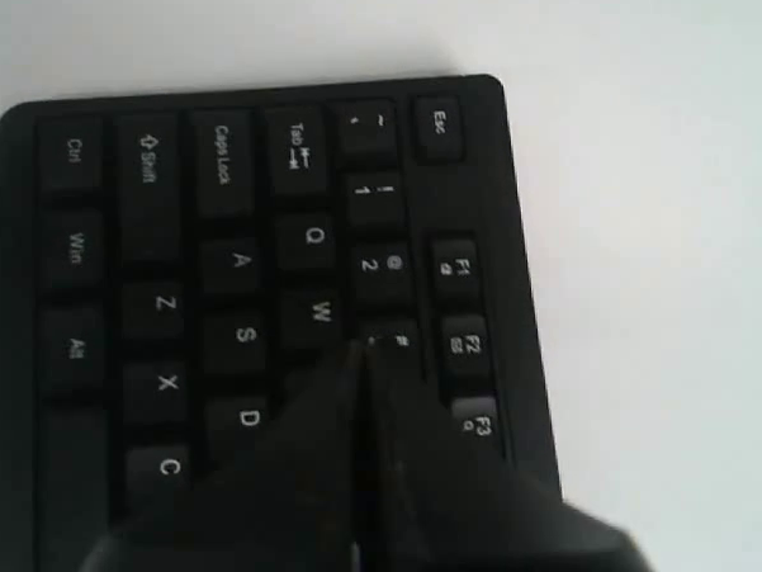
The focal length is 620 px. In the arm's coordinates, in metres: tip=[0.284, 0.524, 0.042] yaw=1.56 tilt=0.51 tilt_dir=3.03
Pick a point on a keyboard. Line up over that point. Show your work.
Keyboard: pixel (240, 263)
Where the gripper would land: (346, 393)
Offset right in the picture ~ -0.028 m
Offset up in the picture ~ 0.033 m
Picture right, in the arm's axes = (cos(yaw), sin(yaw)) = (cos(1.56), sin(1.56)) = (0.011, 1.000)
Picture up, in the arm's axes = (-sin(yaw), cos(yaw)) = (-1.000, 0.011)
Move = offset right * picture right + offset up * picture up = -0.028 * (0.011, 1.000) + 0.033 * (-1.000, 0.011) = (-0.033, -0.028) m
New position = tip + move = (0.284, 0.524) + (-0.033, -0.028) = (0.251, 0.496) m
Distance to move = sqrt((-0.033)**2 + (-0.028)**2) = 0.043 m
Lined up to begin with (within 0.02 m)? 0.043 >= 0.02, so no
